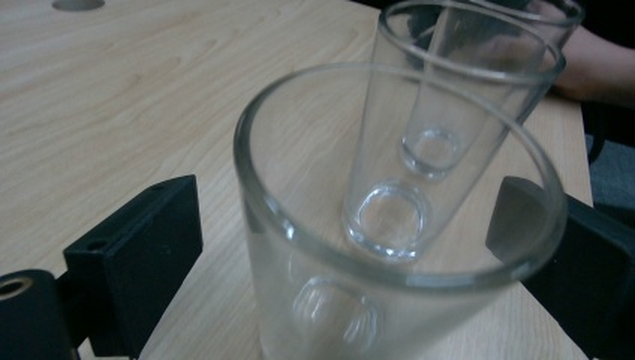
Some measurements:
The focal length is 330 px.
Find the depth of the spot at pixel (131, 21). Use centimetres.
=> roughly 33.3 centimetres
Which sits closer to the camera, the spot at pixel (98, 65) or the spot at pixel (174, 266), in this frame?
=> the spot at pixel (174, 266)
What is the true 3D distance from the spot at pixel (429, 93) to the spot at pixel (547, 273)? Use centimetres.
=> roughly 5.9 centimetres
Is it more than 50 centimetres from the camera to the spot at pixel (29, 135)? Write 1 for yes and 0 for no.
=> 0
i need the depth for the spot at pixel (518, 56)
Use centimetres.
=> roughly 12.9 centimetres
Could you check if the spot at pixel (547, 273) is closer to the camera than 5 centimetres? Write 1 for yes and 0 for no.
=> 0
How far into the scene is the spot at pixel (429, 93), counting from the camera? Use centimetres.
=> roughly 10.3 centimetres
dist the spot at pixel (174, 266) to the spot at pixel (518, 56)? Use centimetres.
=> roughly 14.5 centimetres
